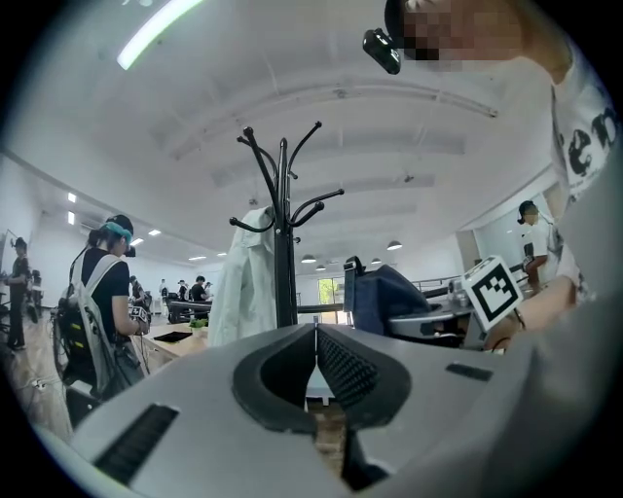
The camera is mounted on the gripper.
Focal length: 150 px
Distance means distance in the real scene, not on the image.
The spot at pixel (315, 273) lies at a distance from the spot at pixel (239, 322) of about 18.5 feet.
The spot at pixel (279, 358) lies at a distance from the spot at pixel (228, 153) of about 10.1 feet.
The spot at pixel (357, 220) lies at a distance from the spot at pixel (365, 116) of about 10.3 feet.
Of the spot at pixel (255, 240) and the spot at pixel (279, 358), the camera is farther from the spot at pixel (255, 240).
